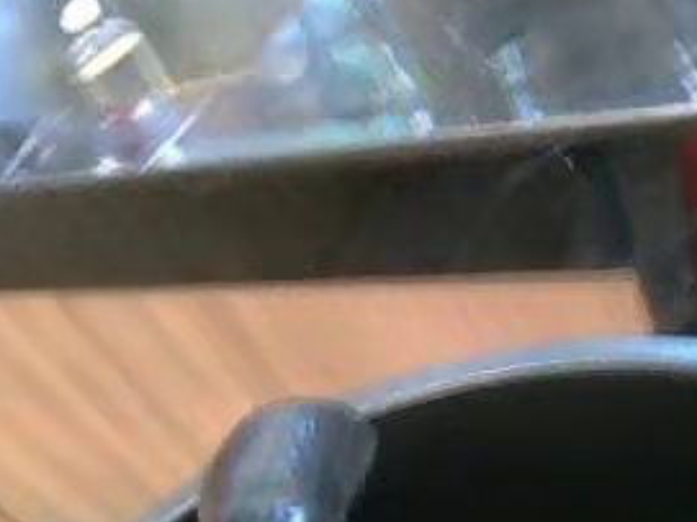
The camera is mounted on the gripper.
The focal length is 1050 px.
Question: what's the real distance the spot at pixel (690, 201) to the spot at pixel (513, 286)
Measure in cm. Roughly is fine.
Answer: Approximately 11 cm

Question: what's the real distance the spot at pixel (657, 140) to the spot at pixel (597, 261)
Measure in cm. Roughly is fine.
Answer: Approximately 7 cm

Question: what's the real distance the spot at pixel (613, 297) to the spot at pixel (500, 307)
Measure in cm. Roughly is fine.
Answer: Approximately 7 cm

